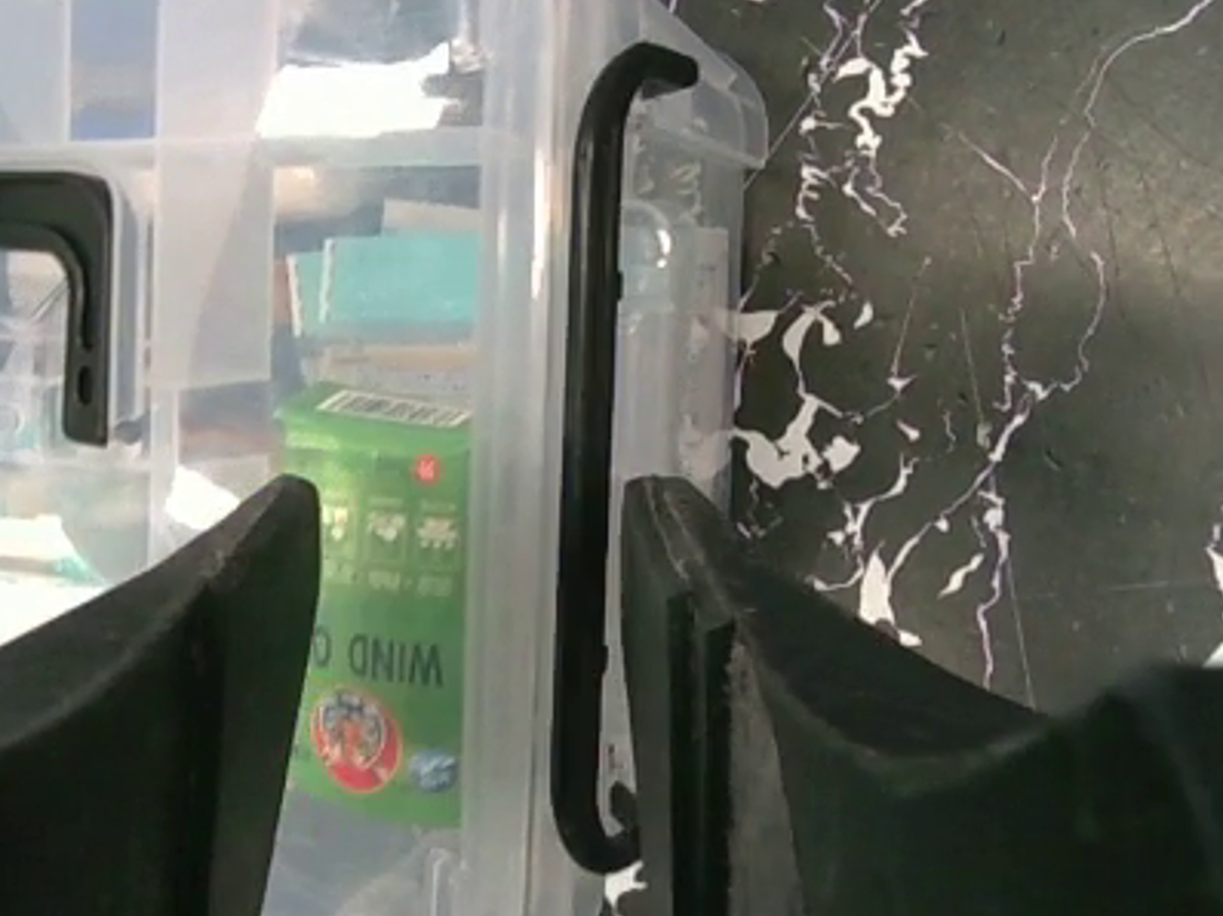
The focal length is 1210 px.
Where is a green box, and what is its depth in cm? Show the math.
Pixel: (379, 742)
Endpoints: (374, 394), (374, 816)
Size in the image = 816 - 394 = 422 px
Physical size ≈ 5.8 cm
Distance from the camera = focal length × physical size / size in the image = 1210 × 5.8 / 422 = 16.6 cm
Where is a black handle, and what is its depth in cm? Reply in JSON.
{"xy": [56, 213], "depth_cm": 17.7}
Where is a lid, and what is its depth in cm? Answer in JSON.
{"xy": [118, 189], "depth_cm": 17.4}
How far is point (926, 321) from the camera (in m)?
0.256
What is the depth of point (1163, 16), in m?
0.236
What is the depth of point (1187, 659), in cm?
24.3
